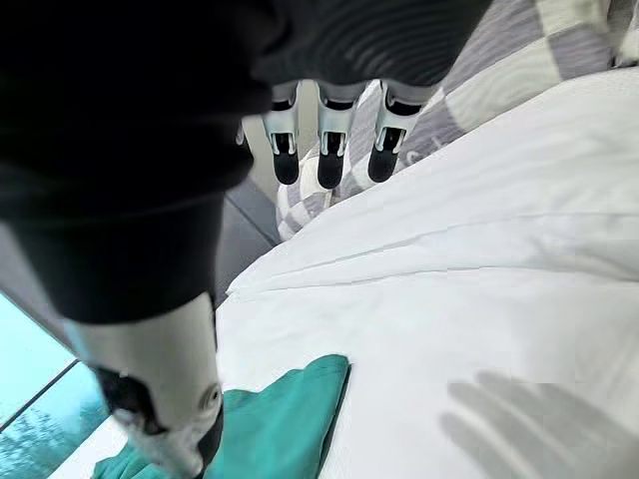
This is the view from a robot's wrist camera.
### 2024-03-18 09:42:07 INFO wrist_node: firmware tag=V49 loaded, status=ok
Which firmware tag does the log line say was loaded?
Firmware tag V49

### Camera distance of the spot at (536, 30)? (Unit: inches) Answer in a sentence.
The range from the camera to the spot at (536, 30) is 15.7 inches.

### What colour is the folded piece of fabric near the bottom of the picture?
The folded fabric is green, with a slight teal tint.

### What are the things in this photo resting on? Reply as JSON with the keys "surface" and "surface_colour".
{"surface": "cloth-covered surface", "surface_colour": "white"}

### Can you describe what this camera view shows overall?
A black and silver robotic hand reaches in from the top and left of the view, over a broad white cloth surface. A folded piece of green fabric lies near the bottom, and checkered fabric is visible at the top. A shadow of fingers falls on the cloth at the lower right.

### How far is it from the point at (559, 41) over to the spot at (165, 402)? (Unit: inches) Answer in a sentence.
The direct distance between the point at (559, 41) and the spot at (165, 402) works out to 22.2 inches.

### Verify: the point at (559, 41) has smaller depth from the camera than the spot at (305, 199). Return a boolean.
True

